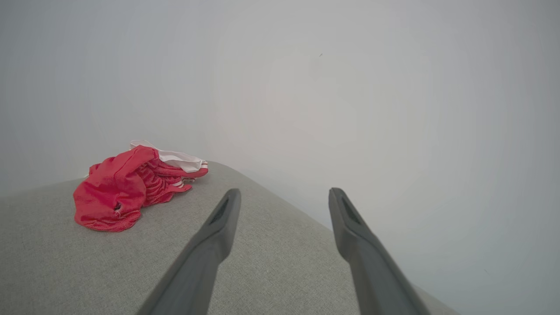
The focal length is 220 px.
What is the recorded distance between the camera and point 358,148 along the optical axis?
51.7 centimetres

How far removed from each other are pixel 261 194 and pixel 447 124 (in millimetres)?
408

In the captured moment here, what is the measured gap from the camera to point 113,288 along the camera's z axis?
24.6 cm

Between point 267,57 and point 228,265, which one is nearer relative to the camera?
point 228,265

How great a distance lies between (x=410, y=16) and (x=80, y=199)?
2.165 feet

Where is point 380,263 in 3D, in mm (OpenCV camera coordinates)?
(33, 35, 69)

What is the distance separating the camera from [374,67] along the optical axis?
46.4 centimetres

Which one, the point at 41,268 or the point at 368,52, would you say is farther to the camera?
the point at 368,52

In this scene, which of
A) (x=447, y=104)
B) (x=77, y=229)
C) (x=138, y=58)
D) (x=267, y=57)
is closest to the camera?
(x=77, y=229)

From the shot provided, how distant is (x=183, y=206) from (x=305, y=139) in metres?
0.354

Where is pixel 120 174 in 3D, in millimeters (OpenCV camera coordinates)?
(-243, 27, 327)

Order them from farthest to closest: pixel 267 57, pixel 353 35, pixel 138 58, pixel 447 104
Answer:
1. pixel 138 58
2. pixel 267 57
3. pixel 353 35
4. pixel 447 104

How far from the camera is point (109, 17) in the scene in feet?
2.218

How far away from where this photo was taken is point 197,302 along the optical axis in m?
0.061

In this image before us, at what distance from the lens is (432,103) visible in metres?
0.411

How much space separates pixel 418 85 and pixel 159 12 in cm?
89.0

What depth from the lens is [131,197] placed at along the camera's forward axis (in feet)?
1.132

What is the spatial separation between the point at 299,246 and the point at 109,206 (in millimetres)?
310

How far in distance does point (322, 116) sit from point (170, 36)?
0.706 meters

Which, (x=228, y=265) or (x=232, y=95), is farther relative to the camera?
(x=232, y=95)

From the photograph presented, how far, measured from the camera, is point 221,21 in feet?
2.437

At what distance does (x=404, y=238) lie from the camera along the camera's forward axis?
48.6 cm

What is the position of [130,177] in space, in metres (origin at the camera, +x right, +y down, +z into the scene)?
(-0.232, 0.033, 0.333)
